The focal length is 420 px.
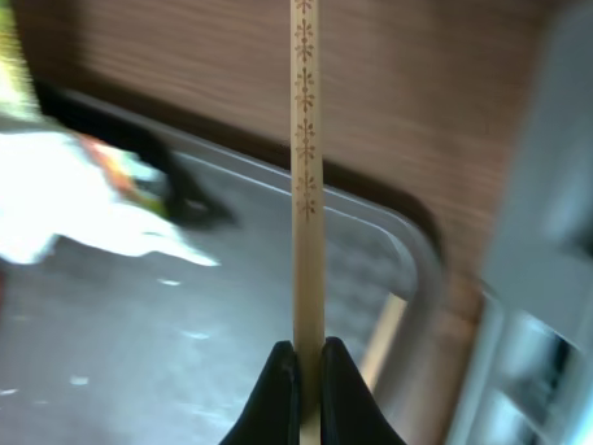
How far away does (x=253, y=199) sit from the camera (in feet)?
0.824

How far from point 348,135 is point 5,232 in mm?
202

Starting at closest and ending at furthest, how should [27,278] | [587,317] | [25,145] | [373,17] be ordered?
1. [587,317]
2. [25,145]
3. [373,17]
4. [27,278]

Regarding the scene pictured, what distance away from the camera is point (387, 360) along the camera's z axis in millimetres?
257

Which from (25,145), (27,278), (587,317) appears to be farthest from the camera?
(27,278)

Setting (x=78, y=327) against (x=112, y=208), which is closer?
(x=112, y=208)

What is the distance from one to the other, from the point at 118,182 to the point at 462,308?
206 millimetres

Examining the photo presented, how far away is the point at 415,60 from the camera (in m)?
0.236

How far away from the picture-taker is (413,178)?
0.244 metres

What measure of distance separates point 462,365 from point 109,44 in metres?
0.285

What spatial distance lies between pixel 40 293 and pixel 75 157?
4.27 inches

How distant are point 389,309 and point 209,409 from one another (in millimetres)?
132

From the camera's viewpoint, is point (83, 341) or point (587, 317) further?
point (83, 341)

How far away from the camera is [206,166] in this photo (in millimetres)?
251

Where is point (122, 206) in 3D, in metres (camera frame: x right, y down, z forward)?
(-0.090, -0.008, 0.221)

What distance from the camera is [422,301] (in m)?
0.250

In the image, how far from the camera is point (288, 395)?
0.246 ft

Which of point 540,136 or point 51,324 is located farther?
point 51,324

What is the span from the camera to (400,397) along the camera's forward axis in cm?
25.9

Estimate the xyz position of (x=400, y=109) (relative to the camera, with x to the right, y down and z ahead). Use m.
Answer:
(0.060, -0.065, 0.240)

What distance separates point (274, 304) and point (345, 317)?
44 mm

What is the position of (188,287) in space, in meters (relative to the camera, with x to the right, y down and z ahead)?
(-0.066, 0.040, 0.262)

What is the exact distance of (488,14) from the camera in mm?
229
